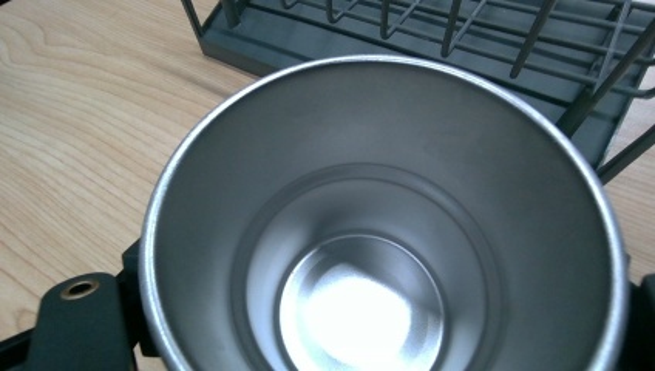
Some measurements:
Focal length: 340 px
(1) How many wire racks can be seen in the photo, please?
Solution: One
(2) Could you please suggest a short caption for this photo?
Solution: Looking into an empty metal cup
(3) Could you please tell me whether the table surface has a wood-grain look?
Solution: Yes, it does.
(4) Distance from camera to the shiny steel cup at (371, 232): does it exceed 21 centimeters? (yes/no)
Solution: no
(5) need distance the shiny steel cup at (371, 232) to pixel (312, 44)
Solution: ~12.1 centimeters
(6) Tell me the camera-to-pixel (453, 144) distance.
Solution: ~7.6 centimeters
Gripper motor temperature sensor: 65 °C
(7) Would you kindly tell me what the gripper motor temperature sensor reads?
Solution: The gripper motor temperature sensor reads 65 °C.
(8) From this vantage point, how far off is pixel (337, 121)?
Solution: ~8.2 centimeters
